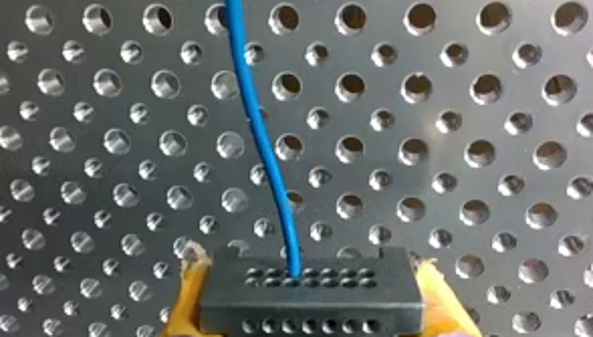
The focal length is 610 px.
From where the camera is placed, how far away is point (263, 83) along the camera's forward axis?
0.632ft

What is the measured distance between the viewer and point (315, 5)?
18.2 cm

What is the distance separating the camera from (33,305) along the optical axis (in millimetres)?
243

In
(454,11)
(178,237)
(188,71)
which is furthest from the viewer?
(178,237)

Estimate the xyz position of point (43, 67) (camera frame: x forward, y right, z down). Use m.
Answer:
(0.204, -0.084, -0.033)

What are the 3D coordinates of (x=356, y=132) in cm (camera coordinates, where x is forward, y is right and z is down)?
(19.3, 1.9, -1.1)

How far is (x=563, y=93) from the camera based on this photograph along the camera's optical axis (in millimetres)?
183

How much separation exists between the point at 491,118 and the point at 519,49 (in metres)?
0.021

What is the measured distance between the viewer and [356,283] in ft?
0.395

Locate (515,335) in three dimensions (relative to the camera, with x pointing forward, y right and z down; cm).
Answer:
(20.8, 7.6, 5.8)

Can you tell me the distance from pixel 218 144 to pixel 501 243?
99 mm

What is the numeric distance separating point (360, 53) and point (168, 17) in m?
0.063

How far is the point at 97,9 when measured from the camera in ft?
0.643

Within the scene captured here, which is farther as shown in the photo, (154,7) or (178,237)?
(178,237)

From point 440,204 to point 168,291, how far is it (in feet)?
0.349

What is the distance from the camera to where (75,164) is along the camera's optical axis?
21.5 centimetres

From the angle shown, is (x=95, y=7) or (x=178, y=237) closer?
(x=95, y=7)

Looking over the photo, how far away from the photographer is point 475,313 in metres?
0.212

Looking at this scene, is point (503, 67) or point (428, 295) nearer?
point (428, 295)

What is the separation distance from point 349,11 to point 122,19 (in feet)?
0.233

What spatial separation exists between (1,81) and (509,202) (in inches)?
6.83

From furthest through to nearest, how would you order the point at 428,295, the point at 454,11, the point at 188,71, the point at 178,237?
the point at 178,237 > the point at 188,71 > the point at 454,11 > the point at 428,295

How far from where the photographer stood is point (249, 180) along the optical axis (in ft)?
0.674
